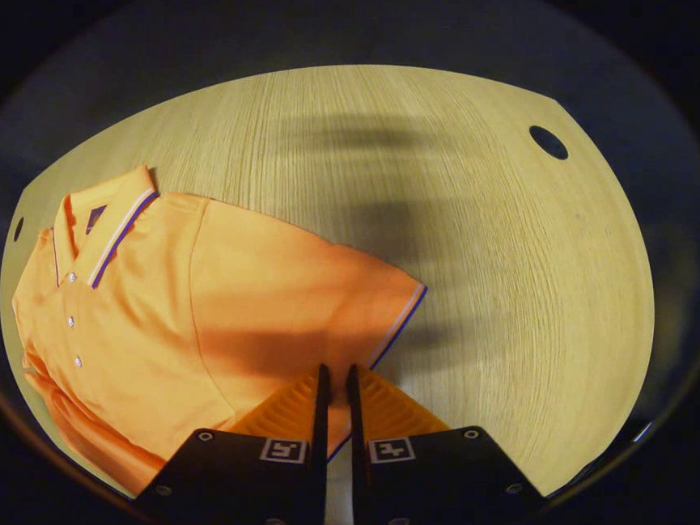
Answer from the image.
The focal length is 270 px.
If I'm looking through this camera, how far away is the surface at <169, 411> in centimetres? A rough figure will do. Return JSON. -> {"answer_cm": 11}
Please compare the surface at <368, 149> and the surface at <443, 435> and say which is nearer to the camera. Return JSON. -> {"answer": "surface at <443, 435>"}
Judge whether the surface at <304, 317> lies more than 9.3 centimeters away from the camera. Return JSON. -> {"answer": true}
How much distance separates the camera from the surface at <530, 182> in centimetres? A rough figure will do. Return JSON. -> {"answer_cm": 18}
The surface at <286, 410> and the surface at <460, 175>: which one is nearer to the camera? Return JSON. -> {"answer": "surface at <286, 410>"}
